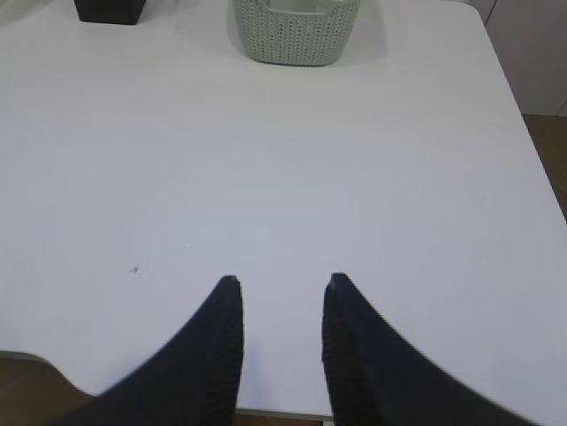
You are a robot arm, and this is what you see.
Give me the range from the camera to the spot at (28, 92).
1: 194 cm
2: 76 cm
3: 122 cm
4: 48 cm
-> 4
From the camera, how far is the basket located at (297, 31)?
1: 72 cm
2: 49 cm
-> 2
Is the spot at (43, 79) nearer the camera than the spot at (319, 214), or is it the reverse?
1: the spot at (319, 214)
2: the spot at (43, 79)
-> 1
